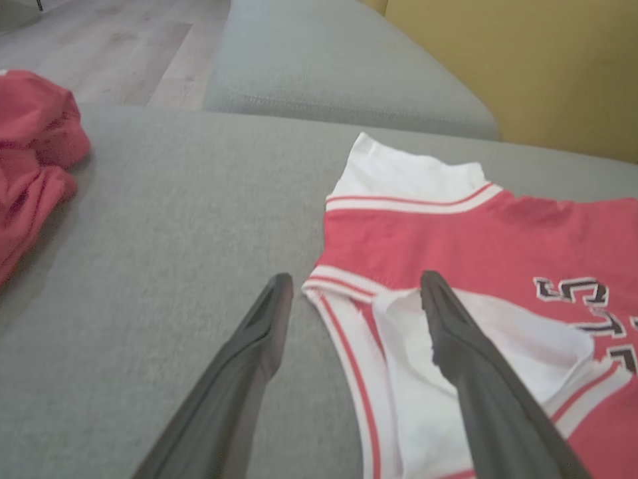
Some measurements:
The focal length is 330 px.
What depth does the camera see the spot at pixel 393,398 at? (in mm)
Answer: Roughly 155 millimetres
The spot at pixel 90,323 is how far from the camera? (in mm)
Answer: Roughly 173 millimetres
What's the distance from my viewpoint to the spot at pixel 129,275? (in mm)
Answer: Roughly 196 millimetres
